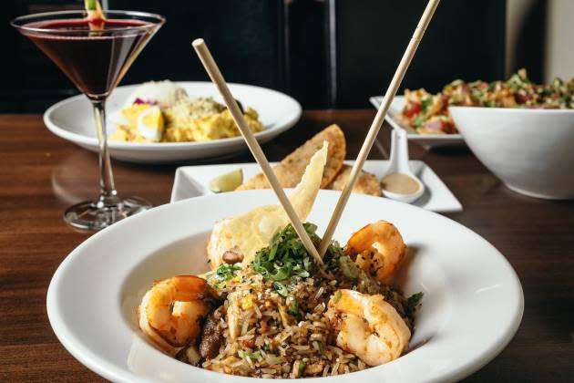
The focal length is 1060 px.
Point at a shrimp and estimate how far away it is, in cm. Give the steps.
Location: (369, 326)
Edges: (332, 297), (402, 353)
Size in pixels = √((402 - 332)² + (353 - 297)²) = 90 px
True size ≈ 5.2 cm
Depth = focal length · true size / size in pixels = 1060 · 5.2 / 90 = 61.2 cm
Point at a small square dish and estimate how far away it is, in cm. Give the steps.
Location: (204, 173)
Edges: (177, 176), (456, 198)
Size in pixels = √((456 - 177)² + (198 - 176)²) = 280 px
True size ≈ 23.3 cm
Depth = focal length · true size / size in pixels = 1060 · 23.3 / 280 = 88.2 cm
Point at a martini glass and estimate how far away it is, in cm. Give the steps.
Location: (97, 84)
Edges: (84, 11), (107, 224)
Size in pixels = √((107 - 84)² + (224 - 11)²) = 214 px
True size ≈ 17.3 cm
Depth = focal length · true size / size in pixels = 1060 · 17.3 / 214 = 85.7 cm
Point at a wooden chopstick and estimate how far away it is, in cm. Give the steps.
Location: (254, 146)
Edges: (196, 40), (325, 274)
Size in pixels = √((325 - 196)² + (274 - 40)²) = 267 px
True size ≈ 15.0 cm
Depth = focal length · true size / size in pixels = 1060 · 15.0 / 267 = 59.6 cm
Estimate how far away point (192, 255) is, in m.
0.734
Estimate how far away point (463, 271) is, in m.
0.665
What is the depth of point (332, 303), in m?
0.630
